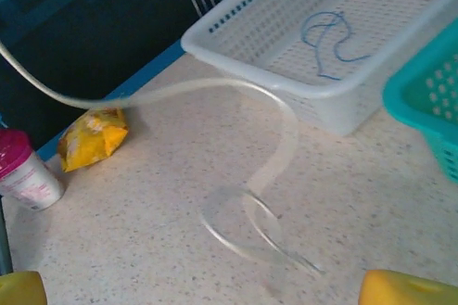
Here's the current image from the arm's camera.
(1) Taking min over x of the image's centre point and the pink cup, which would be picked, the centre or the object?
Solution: The object
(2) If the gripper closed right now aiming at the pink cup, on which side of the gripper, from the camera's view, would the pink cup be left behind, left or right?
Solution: Left
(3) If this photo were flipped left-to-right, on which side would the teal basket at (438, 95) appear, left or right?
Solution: Left
